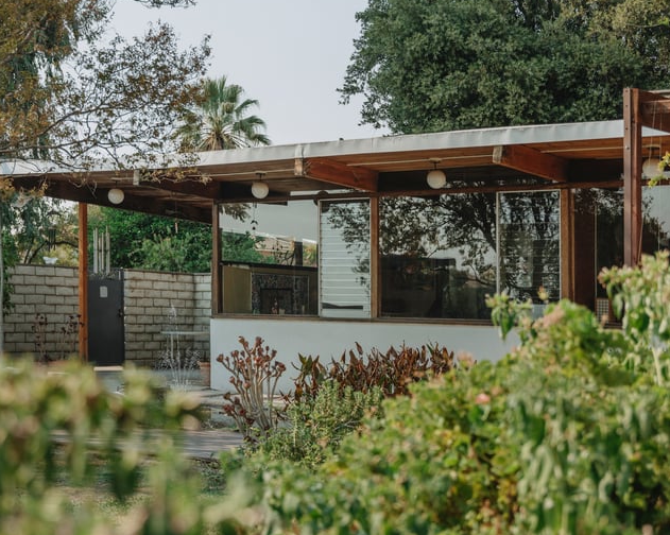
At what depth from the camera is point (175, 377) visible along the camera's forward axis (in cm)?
1376

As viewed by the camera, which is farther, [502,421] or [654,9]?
[654,9]

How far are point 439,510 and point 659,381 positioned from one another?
42.1 inches

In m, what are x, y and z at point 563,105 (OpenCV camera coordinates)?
(4.54, -3.22, 18.09)

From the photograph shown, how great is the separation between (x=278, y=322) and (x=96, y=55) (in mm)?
4652

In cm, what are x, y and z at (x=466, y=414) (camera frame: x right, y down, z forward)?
(39, 44, 272)

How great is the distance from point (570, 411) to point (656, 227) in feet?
26.6

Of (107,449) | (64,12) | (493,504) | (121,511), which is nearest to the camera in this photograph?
(107,449)

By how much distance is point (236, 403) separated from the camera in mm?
6546

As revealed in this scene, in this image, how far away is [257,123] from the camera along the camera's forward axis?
25668 mm

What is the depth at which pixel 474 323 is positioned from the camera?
10265 millimetres

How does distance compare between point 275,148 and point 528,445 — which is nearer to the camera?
point 528,445

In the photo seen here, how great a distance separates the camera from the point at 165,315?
16025 millimetres

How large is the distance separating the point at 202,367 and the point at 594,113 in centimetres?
949

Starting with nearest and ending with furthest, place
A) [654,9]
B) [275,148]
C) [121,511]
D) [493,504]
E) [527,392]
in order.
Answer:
1. [527,392]
2. [493,504]
3. [121,511]
4. [275,148]
5. [654,9]

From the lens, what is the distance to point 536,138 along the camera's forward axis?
847 cm

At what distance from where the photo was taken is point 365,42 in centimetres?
2066

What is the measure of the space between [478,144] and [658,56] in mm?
11474

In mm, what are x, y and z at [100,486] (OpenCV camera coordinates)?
(-1589, 1484, 6160)

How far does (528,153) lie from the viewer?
927 centimetres

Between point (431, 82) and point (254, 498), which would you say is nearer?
point (254, 498)

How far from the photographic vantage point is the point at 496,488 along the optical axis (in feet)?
8.97

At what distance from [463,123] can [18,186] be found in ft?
31.4
